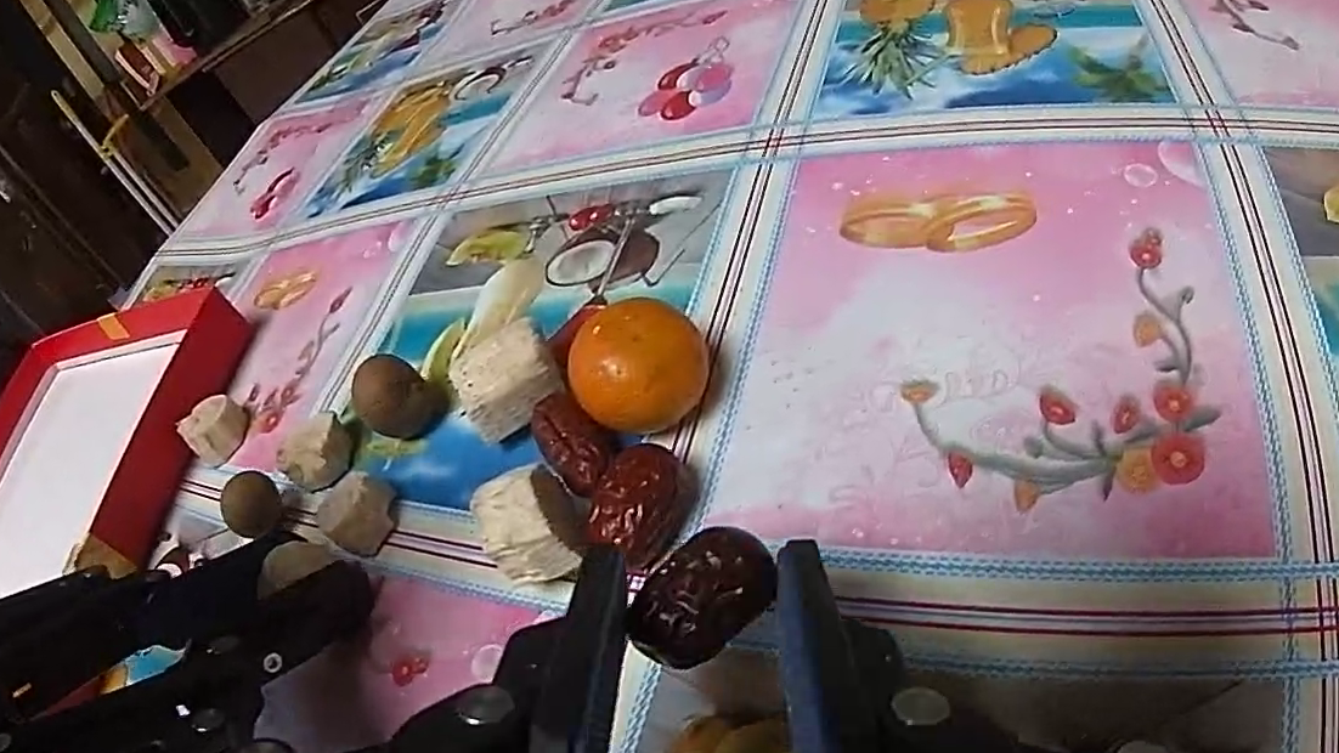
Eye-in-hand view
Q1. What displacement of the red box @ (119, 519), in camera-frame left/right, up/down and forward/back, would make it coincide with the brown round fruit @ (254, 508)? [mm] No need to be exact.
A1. 82 millimeters right; 13 millimeters up; 17 millimeters back.

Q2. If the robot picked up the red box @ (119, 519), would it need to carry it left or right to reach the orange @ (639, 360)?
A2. Right.

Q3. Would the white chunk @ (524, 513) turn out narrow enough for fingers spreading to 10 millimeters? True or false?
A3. False.

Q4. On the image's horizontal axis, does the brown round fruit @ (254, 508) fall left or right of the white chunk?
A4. Left.

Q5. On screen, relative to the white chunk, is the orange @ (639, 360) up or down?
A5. Up.

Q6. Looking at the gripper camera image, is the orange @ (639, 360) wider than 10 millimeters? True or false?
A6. True.

